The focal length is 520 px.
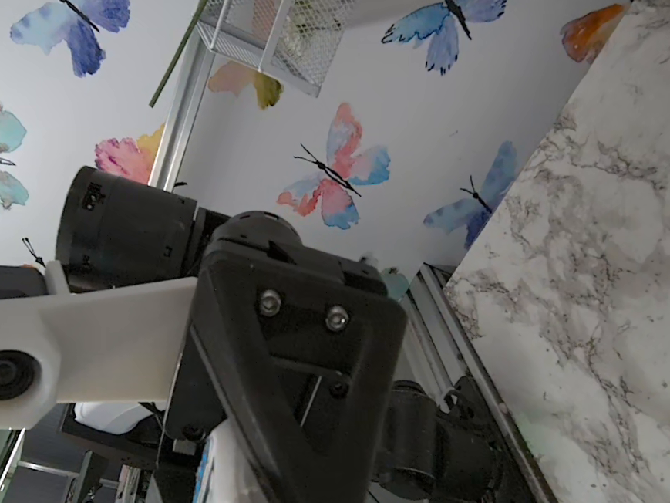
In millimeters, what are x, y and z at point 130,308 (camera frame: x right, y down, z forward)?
(-71, 18, 171)

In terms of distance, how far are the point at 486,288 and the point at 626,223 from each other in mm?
171

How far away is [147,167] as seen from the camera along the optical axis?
2.156ft

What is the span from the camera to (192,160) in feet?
2.176

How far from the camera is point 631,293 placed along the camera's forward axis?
1.524ft

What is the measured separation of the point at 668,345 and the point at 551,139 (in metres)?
0.273

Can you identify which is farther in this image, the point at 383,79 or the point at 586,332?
the point at 383,79

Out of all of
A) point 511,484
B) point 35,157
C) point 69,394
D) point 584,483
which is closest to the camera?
point 69,394

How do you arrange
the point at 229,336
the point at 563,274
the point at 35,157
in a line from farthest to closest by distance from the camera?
the point at 35,157, the point at 563,274, the point at 229,336

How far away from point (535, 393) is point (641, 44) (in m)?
0.323

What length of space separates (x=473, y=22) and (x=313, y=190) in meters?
0.255

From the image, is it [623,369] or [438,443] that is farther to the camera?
[438,443]

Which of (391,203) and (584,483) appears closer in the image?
(584,483)

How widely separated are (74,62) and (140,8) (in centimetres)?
9.8

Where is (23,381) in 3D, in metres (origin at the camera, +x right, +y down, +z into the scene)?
(-0.094, 0.036, 0.142)

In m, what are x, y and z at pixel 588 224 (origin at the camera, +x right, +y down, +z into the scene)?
(0.234, -0.020, 0.534)

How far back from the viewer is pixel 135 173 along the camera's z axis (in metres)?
0.658

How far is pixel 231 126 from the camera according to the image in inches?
25.89

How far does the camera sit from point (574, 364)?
0.488 meters

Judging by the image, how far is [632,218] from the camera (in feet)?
1.617

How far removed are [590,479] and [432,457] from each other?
0.121 m

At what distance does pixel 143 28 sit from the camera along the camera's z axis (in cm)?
59.9

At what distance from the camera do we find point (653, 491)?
388 mm
